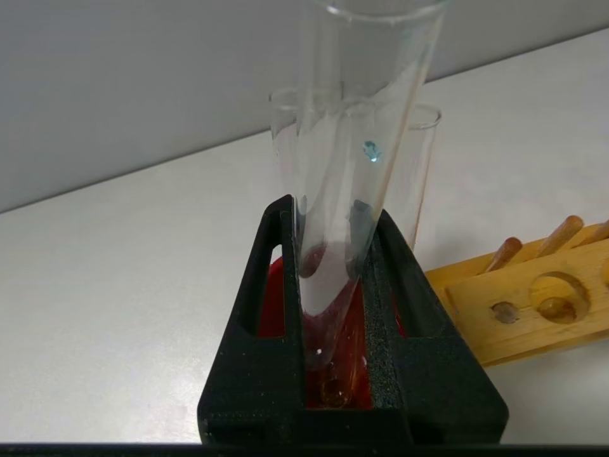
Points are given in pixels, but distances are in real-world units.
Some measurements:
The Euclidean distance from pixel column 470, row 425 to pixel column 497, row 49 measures 13.3 inches.
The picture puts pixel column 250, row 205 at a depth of 12.6 inches.
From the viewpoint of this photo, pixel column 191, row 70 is 11.0 inches away.
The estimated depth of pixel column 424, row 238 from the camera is 11.3 inches.
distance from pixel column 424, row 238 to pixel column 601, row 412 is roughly 5.4 inches
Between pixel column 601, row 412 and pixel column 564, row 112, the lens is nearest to pixel column 601, row 412.
